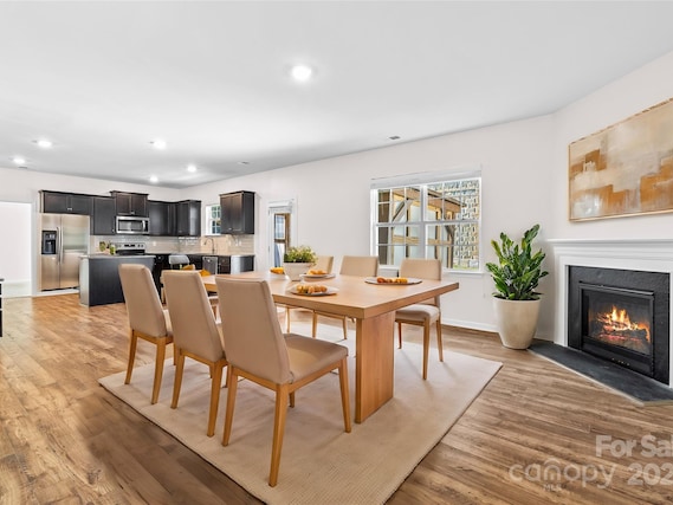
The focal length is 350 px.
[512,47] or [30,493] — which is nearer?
[30,493]

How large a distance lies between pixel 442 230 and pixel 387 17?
3060mm

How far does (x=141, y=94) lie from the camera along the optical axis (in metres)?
3.30

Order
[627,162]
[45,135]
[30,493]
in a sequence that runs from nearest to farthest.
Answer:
1. [30,493]
2. [627,162]
3. [45,135]

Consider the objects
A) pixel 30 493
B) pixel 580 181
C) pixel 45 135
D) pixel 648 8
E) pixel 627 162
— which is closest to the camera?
pixel 30 493

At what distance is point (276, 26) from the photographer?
7.48ft

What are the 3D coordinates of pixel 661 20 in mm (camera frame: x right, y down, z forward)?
(2114, -1505, 2225)

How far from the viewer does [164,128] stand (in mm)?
4282

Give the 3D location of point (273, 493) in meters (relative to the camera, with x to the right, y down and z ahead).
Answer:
(-0.27, 1.04, 1.49)

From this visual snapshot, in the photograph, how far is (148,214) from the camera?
8.18 m

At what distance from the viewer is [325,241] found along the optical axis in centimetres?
587

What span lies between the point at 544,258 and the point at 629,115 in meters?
1.57

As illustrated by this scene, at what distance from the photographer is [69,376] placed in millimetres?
2815

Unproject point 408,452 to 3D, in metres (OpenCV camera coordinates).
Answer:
(0.37, 1.03, 1.78)

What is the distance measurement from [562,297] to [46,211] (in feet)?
28.9

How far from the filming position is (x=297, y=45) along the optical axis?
250cm

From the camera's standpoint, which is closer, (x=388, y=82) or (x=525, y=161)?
(x=388, y=82)

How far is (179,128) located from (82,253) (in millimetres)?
4818

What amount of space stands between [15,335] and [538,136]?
647cm

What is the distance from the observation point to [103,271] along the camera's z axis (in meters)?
6.08

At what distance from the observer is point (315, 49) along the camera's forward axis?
254 centimetres

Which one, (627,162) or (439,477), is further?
(627,162)

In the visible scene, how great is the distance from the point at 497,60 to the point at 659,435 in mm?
2709
